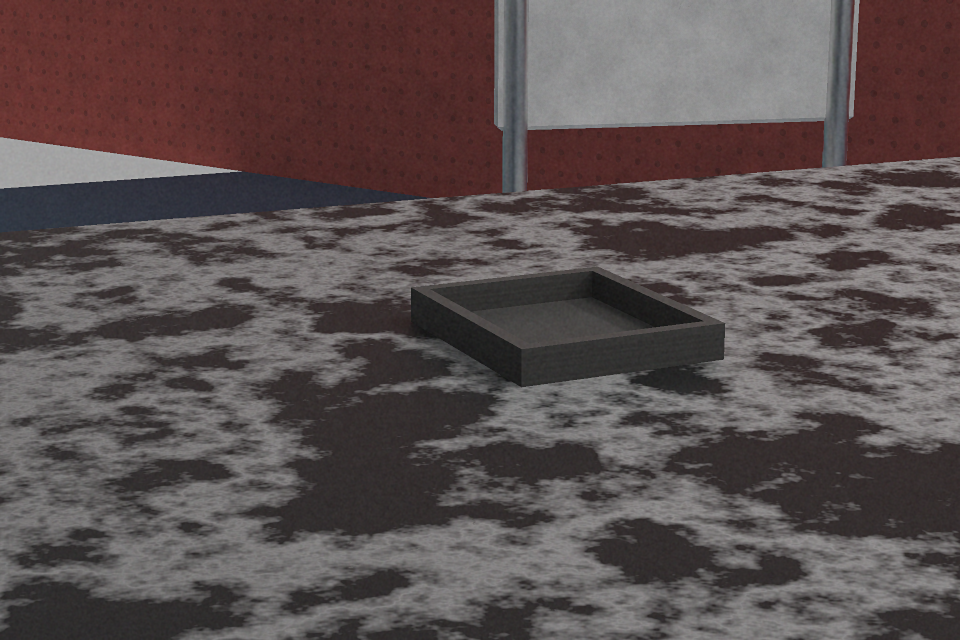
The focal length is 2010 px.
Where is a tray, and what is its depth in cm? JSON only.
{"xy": [566, 317], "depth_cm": 81.6}
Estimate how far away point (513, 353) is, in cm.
73.5
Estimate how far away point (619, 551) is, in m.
0.577
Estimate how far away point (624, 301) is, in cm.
82.3
